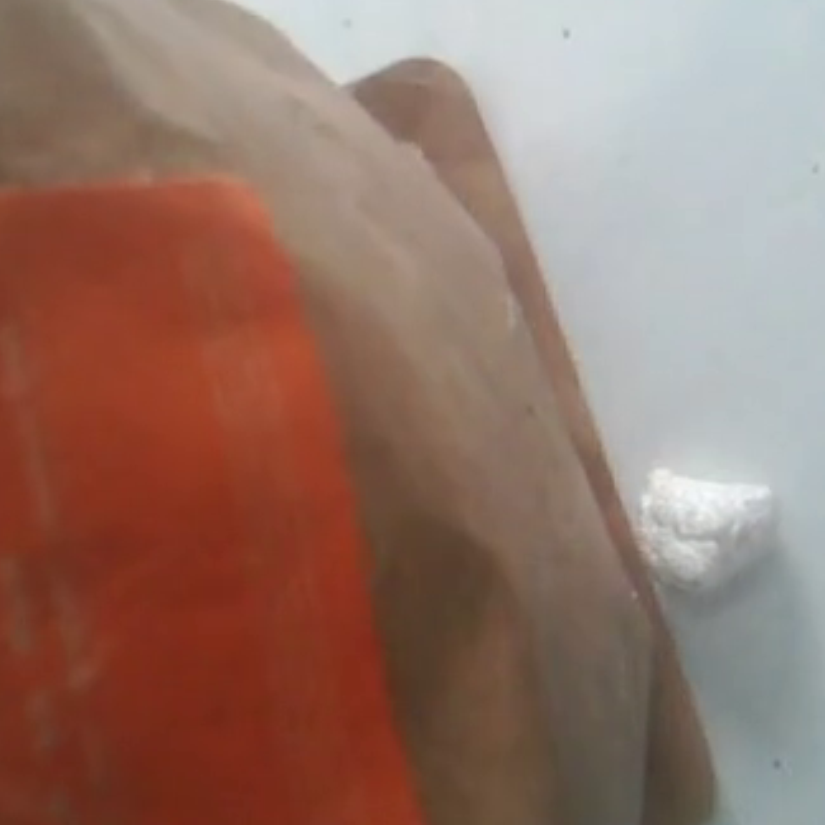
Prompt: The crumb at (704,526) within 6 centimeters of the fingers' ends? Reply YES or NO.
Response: NO.

